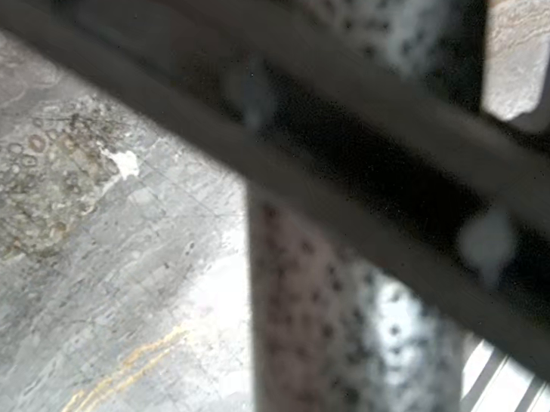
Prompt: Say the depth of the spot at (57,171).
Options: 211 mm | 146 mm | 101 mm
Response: 146 mm

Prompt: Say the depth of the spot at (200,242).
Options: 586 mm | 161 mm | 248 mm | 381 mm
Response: 161 mm

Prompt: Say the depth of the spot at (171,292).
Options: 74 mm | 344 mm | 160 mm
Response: 160 mm

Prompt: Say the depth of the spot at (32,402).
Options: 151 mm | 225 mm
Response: 151 mm

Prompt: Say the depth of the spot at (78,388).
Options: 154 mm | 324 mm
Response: 154 mm

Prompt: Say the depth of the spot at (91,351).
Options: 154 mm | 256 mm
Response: 154 mm

